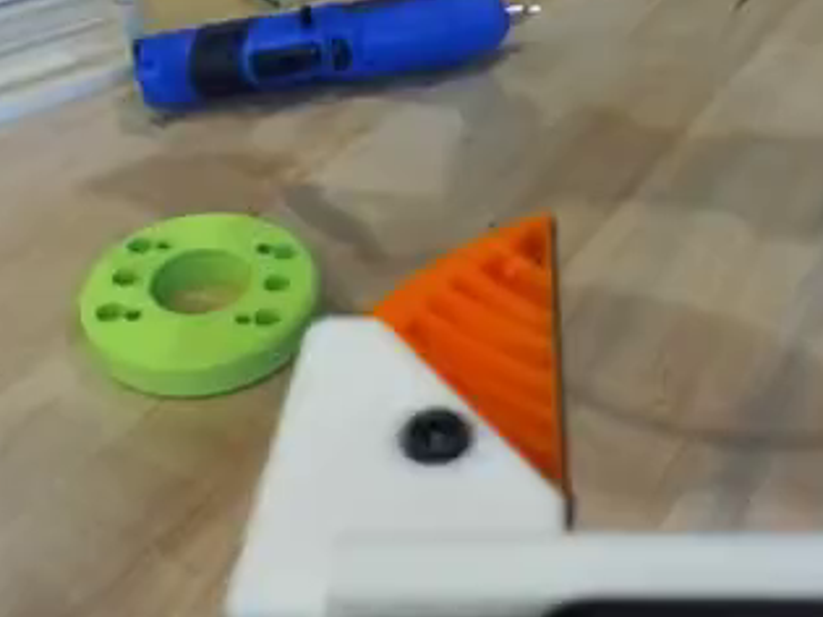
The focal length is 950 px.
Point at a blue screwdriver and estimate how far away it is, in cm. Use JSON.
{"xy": [314, 45], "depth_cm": 49.6}
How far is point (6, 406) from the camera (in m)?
0.339
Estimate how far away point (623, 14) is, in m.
0.633
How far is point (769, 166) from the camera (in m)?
0.507
